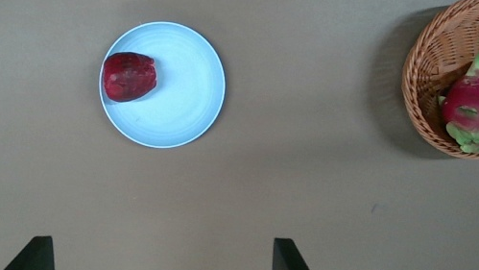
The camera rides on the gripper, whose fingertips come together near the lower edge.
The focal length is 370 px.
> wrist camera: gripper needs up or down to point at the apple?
up
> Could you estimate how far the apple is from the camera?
approximately 21.4 inches
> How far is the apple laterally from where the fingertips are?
left: 2.9 inches
